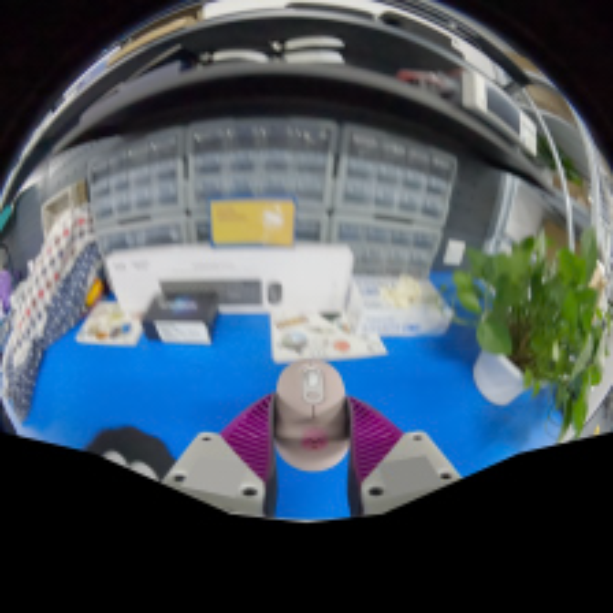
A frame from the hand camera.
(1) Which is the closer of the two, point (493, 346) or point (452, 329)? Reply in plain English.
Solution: I'd say point (493, 346).
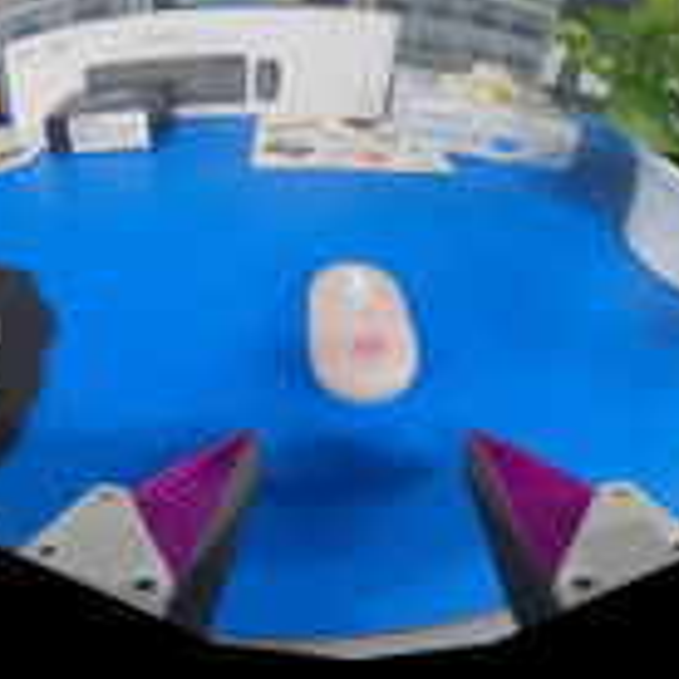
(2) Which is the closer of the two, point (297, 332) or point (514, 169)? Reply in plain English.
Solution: I'd say point (297, 332).
